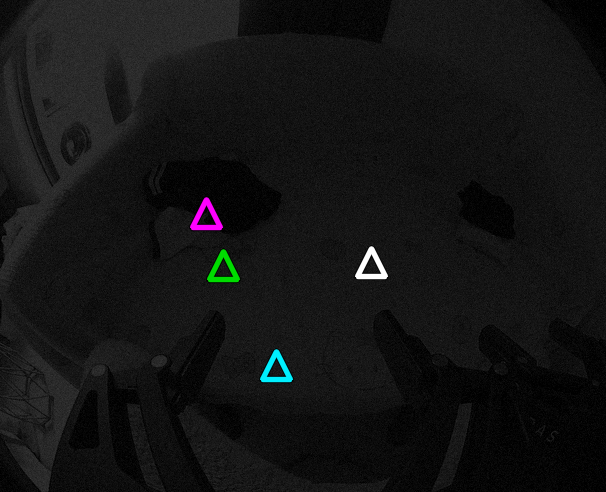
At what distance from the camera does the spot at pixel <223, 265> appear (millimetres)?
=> 446 mm
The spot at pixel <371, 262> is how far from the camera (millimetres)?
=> 465 mm
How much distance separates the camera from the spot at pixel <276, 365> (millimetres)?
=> 328 mm
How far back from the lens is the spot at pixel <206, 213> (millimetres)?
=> 454 mm
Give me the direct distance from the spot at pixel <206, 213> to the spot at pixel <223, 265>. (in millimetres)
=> 115 mm
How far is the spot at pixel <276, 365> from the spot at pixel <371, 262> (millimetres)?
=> 275 mm
